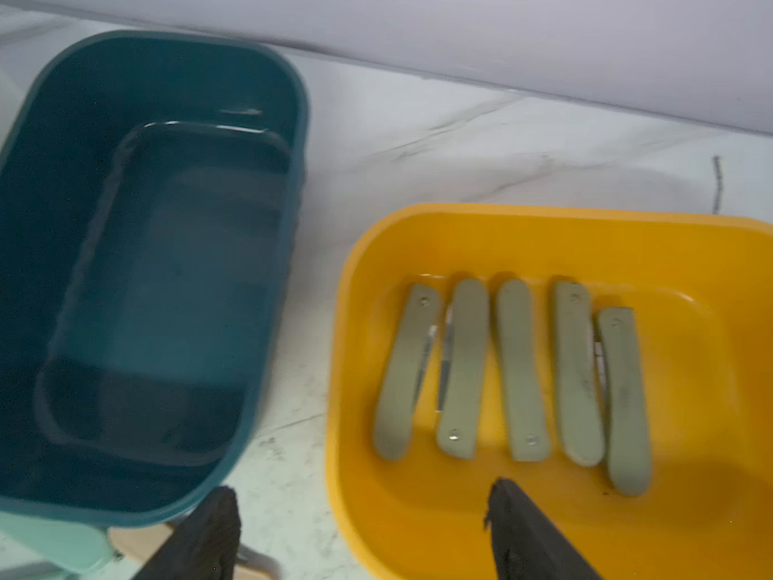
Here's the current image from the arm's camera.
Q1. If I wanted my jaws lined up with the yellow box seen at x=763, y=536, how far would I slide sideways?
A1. 212 mm to the right

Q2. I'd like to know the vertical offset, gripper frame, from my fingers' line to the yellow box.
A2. 110 mm down

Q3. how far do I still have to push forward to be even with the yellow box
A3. 64 mm

